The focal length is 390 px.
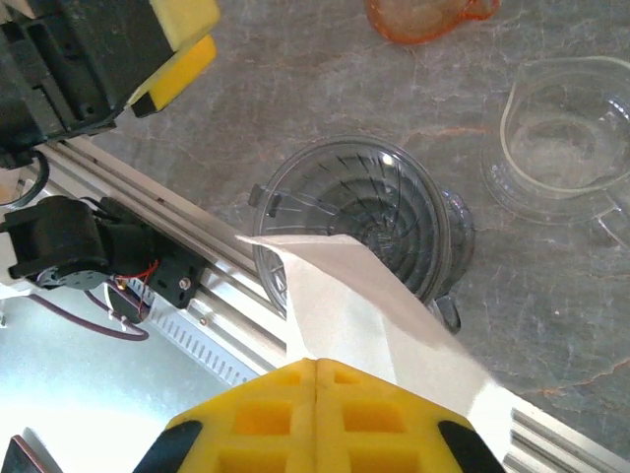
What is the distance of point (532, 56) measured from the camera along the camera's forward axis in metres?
0.31

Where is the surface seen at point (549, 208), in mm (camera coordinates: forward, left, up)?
(303, -183, 20)

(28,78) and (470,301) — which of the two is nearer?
(28,78)

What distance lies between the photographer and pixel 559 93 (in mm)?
301

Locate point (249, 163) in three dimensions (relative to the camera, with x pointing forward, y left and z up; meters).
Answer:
(0.430, 0.078, 0.078)

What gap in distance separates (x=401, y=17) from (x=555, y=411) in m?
0.36

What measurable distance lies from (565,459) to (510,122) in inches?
10.62

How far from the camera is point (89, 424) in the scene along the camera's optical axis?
0.54 metres

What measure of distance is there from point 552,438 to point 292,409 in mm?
324

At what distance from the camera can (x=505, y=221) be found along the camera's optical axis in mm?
317

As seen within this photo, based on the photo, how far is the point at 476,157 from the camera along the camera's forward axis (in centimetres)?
32.8

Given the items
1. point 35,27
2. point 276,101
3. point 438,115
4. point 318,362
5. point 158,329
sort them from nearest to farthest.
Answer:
point 318,362 → point 35,27 → point 438,115 → point 276,101 → point 158,329

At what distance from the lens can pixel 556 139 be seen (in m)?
0.30

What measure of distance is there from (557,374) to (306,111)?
1.070 ft

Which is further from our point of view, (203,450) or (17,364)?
(17,364)

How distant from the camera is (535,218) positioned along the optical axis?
30.7 centimetres

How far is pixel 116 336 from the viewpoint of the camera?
1.287ft
